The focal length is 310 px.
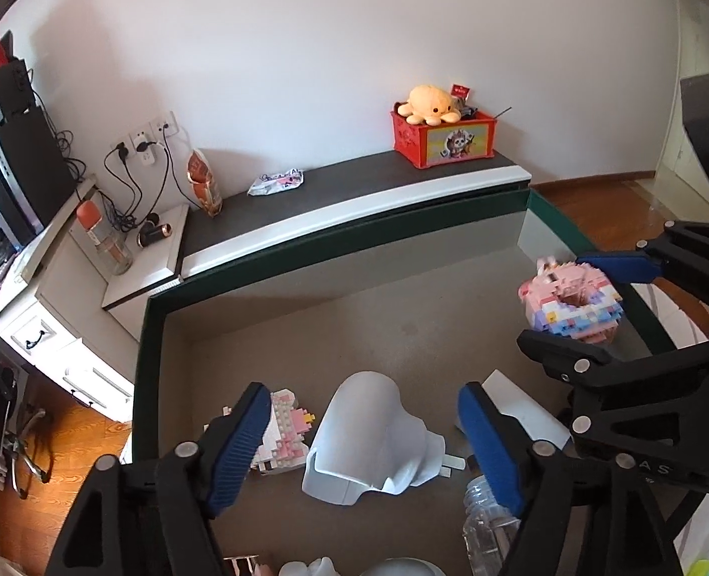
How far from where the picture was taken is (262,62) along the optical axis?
0.758 metres

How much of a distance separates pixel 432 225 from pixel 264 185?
92.6cm

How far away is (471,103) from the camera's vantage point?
1050 millimetres

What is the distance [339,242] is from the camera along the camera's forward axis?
0.609 ft

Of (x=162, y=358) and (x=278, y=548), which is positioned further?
(x=162, y=358)

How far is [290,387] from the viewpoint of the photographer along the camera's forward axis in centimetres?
17.5

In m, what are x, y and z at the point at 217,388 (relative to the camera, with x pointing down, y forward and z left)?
(0.064, 0.178, 0.089)

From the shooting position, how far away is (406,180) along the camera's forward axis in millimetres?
928

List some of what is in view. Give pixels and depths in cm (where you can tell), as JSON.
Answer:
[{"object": "pink-and-white brick model", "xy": [283, 425], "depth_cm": 13.4}, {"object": "glass table", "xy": [159, 305]}, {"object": "clear bottle", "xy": [489, 526]}, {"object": "red box", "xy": [445, 135], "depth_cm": 90.6}, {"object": "white box", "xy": [519, 410]}]

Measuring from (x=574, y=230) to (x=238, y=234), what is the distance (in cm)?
84.8

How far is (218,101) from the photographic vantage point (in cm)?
79.8

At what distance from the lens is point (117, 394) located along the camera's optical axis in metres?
0.768

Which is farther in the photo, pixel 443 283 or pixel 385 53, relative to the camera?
pixel 385 53

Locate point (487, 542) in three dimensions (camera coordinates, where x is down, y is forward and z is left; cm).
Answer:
(10.9, 8.9, -5.7)

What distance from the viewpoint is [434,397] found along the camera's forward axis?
0.161 metres

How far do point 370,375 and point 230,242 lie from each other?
80.9 centimetres

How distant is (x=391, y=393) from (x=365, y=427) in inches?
0.88

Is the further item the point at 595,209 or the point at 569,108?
the point at 595,209
